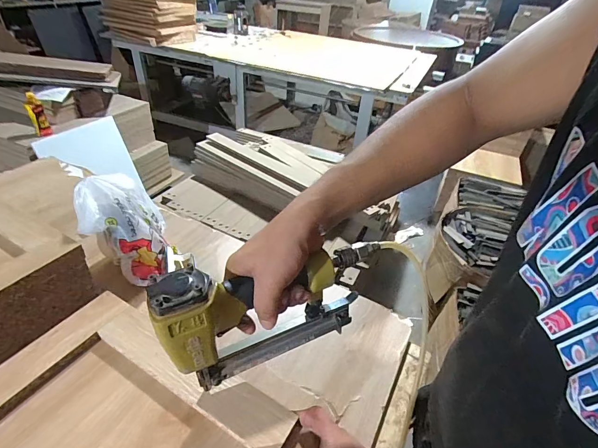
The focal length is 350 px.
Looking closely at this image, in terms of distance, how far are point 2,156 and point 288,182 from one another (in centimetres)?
135.1

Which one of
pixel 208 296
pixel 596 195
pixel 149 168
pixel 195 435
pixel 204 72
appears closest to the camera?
pixel 596 195

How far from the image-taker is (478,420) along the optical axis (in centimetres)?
33.6

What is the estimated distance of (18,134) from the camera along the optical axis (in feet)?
5.11

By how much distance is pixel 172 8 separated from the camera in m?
2.22

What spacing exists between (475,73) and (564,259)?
23.3 centimetres

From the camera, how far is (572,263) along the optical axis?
241 millimetres

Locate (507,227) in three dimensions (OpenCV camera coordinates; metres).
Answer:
(0.893, 0.015, 1.496)

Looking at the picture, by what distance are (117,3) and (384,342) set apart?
2.59 m

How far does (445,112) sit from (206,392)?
0.43 m

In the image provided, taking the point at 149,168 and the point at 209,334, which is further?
the point at 149,168

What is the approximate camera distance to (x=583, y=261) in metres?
0.23

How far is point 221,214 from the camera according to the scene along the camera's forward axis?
63.06 inches

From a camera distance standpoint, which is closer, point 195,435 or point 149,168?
point 195,435

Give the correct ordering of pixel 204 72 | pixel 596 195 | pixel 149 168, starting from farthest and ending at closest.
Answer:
pixel 204 72, pixel 149 168, pixel 596 195

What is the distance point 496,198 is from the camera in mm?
1845

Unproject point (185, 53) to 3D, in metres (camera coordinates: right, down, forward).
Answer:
(-0.788, -1.178, 2.425)

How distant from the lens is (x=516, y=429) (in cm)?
29.9

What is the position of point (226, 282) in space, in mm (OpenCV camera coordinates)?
(-76, 62, 366)

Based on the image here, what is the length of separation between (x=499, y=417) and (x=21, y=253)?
0.71 m

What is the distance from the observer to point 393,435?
53.2 cm

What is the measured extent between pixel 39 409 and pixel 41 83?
1.75m

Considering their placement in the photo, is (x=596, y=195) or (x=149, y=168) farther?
(x=149, y=168)
